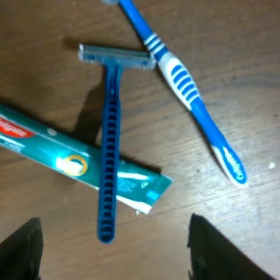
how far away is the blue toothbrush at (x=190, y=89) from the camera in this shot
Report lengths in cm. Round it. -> Roughly 16 centimetres
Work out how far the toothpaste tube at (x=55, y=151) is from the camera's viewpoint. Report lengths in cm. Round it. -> Roughly 14 centimetres
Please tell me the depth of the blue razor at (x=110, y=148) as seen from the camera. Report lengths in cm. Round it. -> Roughly 15 centimetres
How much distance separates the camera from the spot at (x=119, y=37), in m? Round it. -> Roughly 0.15 metres
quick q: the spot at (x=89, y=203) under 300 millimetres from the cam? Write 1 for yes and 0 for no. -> 1
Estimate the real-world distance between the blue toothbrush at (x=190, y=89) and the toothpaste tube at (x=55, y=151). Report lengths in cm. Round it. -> Roughly 9 centimetres
